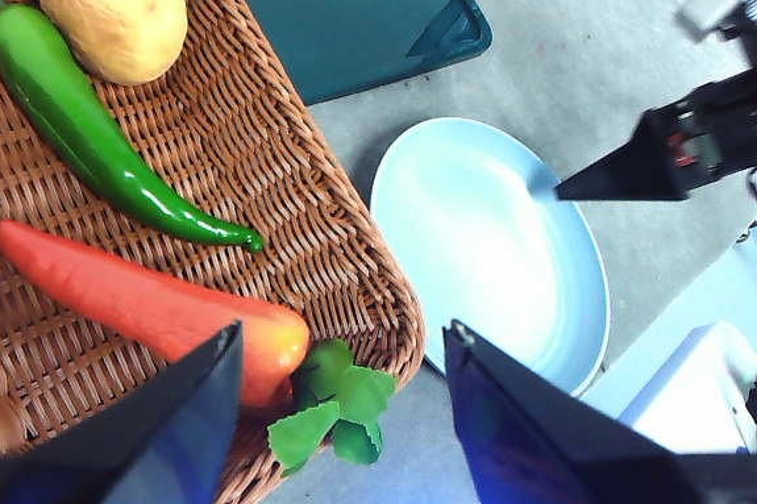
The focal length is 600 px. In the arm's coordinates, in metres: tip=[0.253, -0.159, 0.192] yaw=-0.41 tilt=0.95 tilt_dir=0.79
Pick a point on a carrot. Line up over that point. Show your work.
Carrot: at (156, 308)
Where the gripper would land: (162, 463)
Gap right in the image ≈ -0.021 m
Gap up in the image ≈ 0.052 m
Image right, in the arm's axes = (cos(yaw), sin(yaw)) = (cos(-0.41), sin(-0.41)) = (0.917, -0.399)
Image up, in the arm's axes = (-sin(yaw), cos(yaw)) = (0.399, 0.917)
Move = gap right * image right + gap up * image up = -0.021 * (0.917, -0.399) + 0.052 * (0.399, 0.917) = (0.001, 0.056) m
Goal = tip + move = (0.253, -0.159) + (0.001, 0.056) = (0.254, -0.103) m
Length of the move = sqrt(0.001^2 + 0.056^2) = 0.056 m
Lined up before the move (within 0.02 m)? 0.056 >= 0.02, so no
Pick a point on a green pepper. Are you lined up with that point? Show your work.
Green pepper: at (29, 54)
Where the gripper would land: (162, 463)
Gap right in the image ≈ -0.092 m
Gap up in the image ≈ 0.165 m
Image right, in the arm's axes = (cos(yaw), sin(yaw)) = (cos(-0.41), sin(-0.41)) = (0.917, -0.399)
Image up, in the arm's axes = (-sin(yaw), cos(yaw)) = (0.399, 0.917)
Move = gap right * image right + gap up * image up = -0.092 * (0.917, -0.399) + 0.165 * (0.399, 0.917) = (-0.019, 0.188) m
Goal = tip + move = (0.253, -0.159) + (-0.019, 0.188) = (0.234, 0.029) m
Length of the move = sqrt((-0.019)^2 + 0.188^2) = 0.189 m
Lined up (within 0.02 m)? 0.189 >= 0.02, so no
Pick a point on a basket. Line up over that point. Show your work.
Basket: at (12, 370)
Where the gripper would land: (162, 463)
Gap right in the image ≈ -0.066 m
Gap up in the image ≈ 0.031 m
Image right, in the arm's axes = (cos(yaw), sin(yaw)) = (cos(-0.41), sin(-0.41)) = (0.917, -0.399)
Image up, in the arm's axes = (-sin(yaw), cos(yaw)) = (0.399, 0.917)
Move = gap right * image right + gap up * image up = -0.066 * (0.917, -0.399) + 0.031 * (0.399, 0.917) = (-0.048, 0.055) m
Goal = tip + move = (0.253, -0.159) + (-0.048, 0.055) = (0.205, -0.104) m
Length of the move = sqrt((-0.048)^2 + 0.055^2) = 0.073 m
Lined up before the move (within 0.02 m)? 0.073 >= 0.02, so no
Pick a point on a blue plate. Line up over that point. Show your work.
Blue plate: at (498, 255)
Where the gripper would land: (162, 463)
Gap right in the image ≈ 0.211 m
Gap up in the image ≈ 0.146 m
Image right, in the arm's axes = (cos(yaw), sin(yaw)) = (cos(-0.41), sin(-0.41)) = (0.917, -0.399)
Image up, in the arm's axes = (-sin(yaw), cos(yaw)) = (0.399, 0.917)
Move = gap right * image right + gap up * image up = 0.211 * (0.917, -0.399) + 0.146 * (0.399, 0.917) = (0.252, 0.050) m
Goal = tip + move = (0.253, -0.159) + (0.252, 0.050) = (0.505, -0.109) m
Length of the move = sqrt(0.252^2 + 0.050^2) = 0.257 m
Lined up before the move (within 0.02 m)? 0.257 >= 0.02, so no
